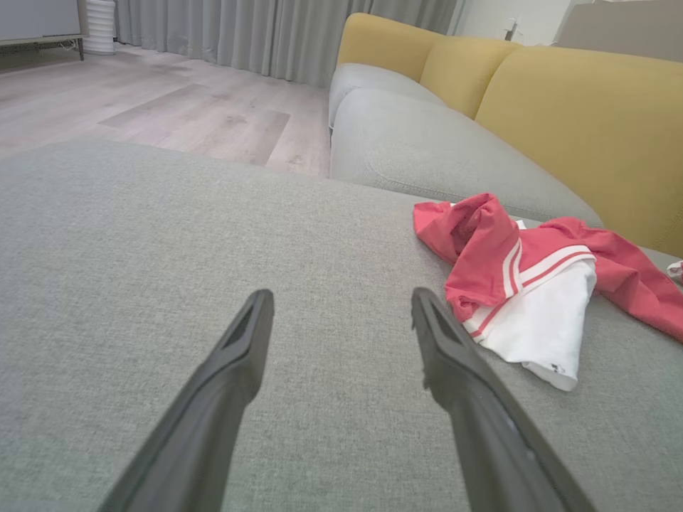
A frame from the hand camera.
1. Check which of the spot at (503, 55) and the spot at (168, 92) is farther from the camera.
spot at (168, 92)
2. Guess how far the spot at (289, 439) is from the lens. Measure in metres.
0.167
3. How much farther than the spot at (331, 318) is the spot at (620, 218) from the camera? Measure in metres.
0.514
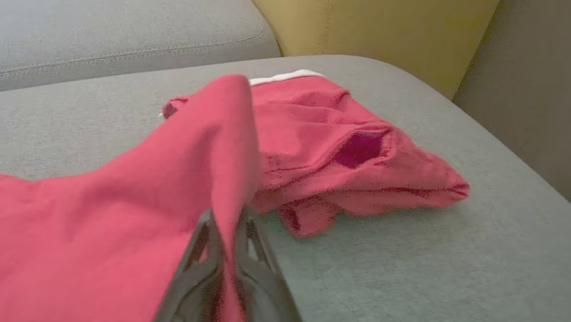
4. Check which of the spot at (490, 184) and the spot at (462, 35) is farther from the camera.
spot at (462, 35)
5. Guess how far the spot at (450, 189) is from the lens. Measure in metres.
0.229
